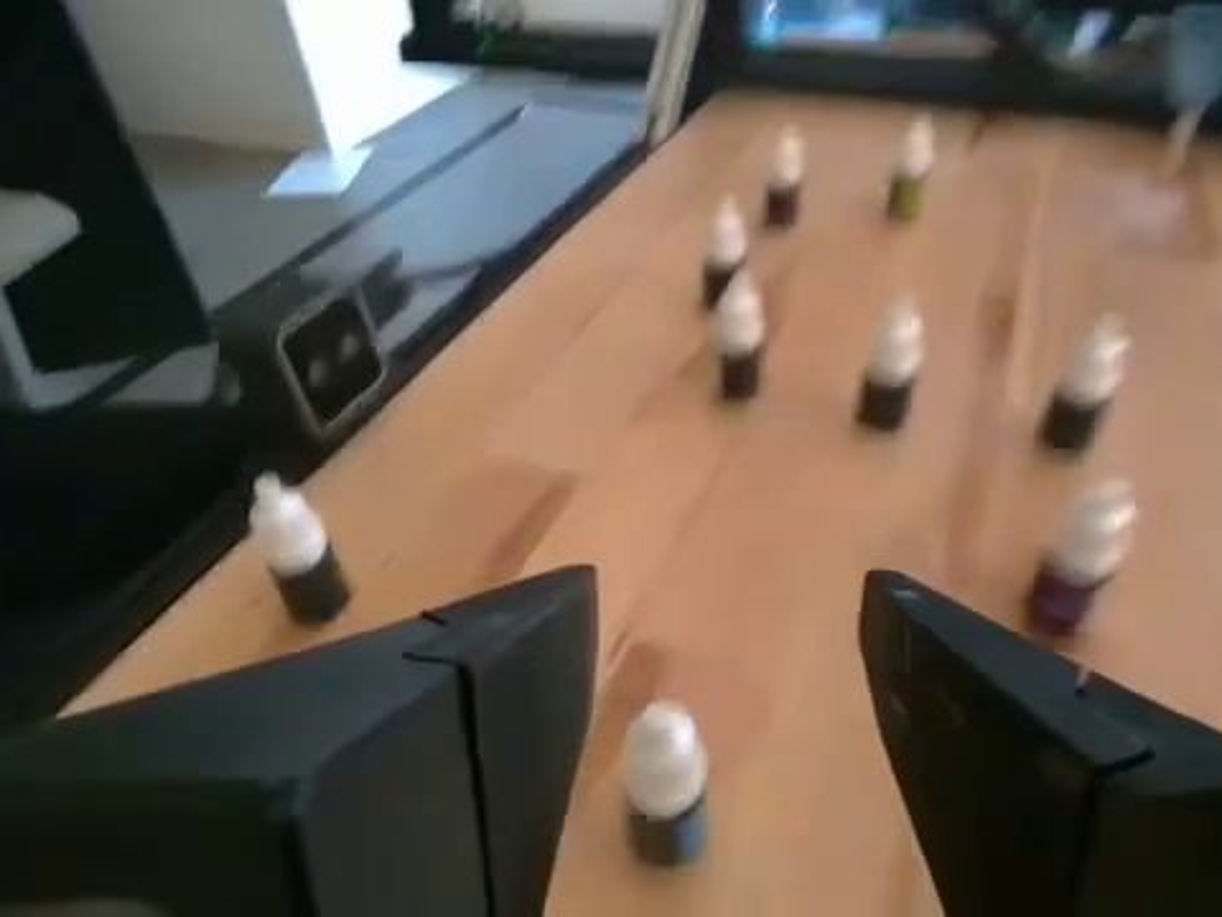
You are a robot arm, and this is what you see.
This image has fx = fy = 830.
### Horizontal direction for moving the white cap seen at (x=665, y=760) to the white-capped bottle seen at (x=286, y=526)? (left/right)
Left.

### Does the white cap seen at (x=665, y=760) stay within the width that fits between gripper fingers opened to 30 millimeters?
Yep.

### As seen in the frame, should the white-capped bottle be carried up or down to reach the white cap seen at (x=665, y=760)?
Down.

